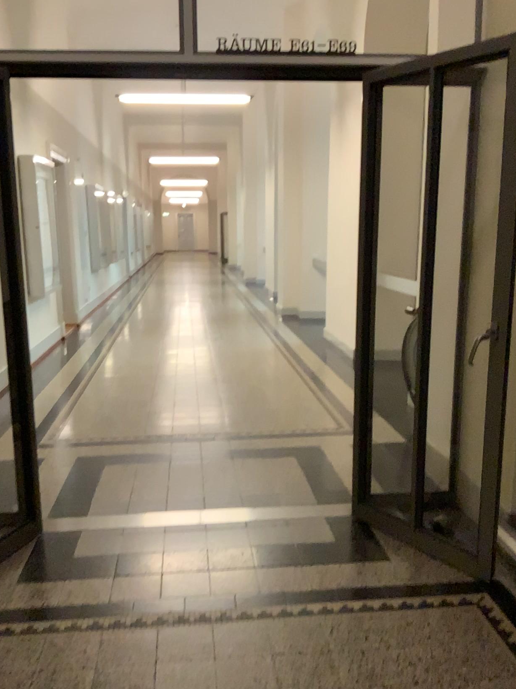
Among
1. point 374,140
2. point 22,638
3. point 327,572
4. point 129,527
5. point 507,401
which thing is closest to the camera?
point 22,638

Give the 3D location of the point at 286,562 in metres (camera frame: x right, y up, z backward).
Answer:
(0.13, -0.96, -2.93)

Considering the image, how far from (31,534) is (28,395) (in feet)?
2.25

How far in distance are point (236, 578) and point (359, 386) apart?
1.08 metres

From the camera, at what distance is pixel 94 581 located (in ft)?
9.11

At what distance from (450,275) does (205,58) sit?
64.0 inches

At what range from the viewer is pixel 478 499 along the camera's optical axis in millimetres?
2877

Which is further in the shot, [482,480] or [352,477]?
[352,477]

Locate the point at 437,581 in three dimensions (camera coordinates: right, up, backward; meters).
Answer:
(0.75, -0.98, -2.77)

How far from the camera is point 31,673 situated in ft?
7.25

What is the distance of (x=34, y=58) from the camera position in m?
2.97

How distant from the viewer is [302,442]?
15.1 feet

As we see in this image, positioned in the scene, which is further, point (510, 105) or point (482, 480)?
point (482, 480)

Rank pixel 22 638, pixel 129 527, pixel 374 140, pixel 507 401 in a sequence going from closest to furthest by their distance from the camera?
pixel 22 638 < pixel 507 401 < pixel 374 140 < pixel 129 527

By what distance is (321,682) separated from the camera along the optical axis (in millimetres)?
2158

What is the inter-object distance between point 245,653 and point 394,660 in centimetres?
51

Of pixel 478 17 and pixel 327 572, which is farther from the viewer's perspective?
pixel 478 17

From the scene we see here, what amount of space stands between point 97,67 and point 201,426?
8.64 ft

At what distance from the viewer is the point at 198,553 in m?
3.02

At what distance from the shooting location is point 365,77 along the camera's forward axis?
3.03 m

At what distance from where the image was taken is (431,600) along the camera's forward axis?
8.63 ft

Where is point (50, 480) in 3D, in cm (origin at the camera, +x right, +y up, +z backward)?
(-120, -79, -387)

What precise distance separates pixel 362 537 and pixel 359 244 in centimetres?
137
